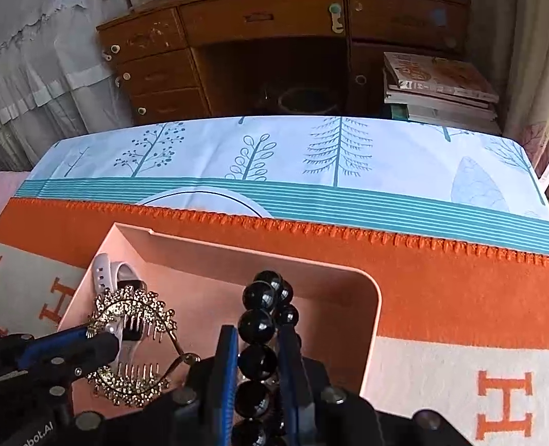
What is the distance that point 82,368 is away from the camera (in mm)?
127

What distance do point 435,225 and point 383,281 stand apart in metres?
0.068

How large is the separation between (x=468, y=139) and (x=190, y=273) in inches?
12.10

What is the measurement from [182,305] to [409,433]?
0.176 m

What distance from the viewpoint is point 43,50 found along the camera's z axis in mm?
832

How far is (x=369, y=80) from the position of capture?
0.848 m

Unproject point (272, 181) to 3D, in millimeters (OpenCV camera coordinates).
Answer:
(-2, -37, 275)

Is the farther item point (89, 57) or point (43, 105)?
point (43, 105)

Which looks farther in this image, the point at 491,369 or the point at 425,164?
the point at 425,164

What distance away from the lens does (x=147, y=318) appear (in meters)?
0.173

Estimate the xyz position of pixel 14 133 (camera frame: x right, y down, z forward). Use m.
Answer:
(-1.287, -0.492, 1.133)

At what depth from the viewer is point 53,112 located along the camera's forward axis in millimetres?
1047

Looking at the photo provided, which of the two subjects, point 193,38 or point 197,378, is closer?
point 197,378

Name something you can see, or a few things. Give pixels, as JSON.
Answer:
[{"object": "black bead bracelet", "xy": [258, 361]}]

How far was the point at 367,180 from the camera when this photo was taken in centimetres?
26.1

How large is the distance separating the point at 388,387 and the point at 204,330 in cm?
12.1

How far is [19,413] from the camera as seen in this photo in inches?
2.95

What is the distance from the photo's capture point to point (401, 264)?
20.5cm
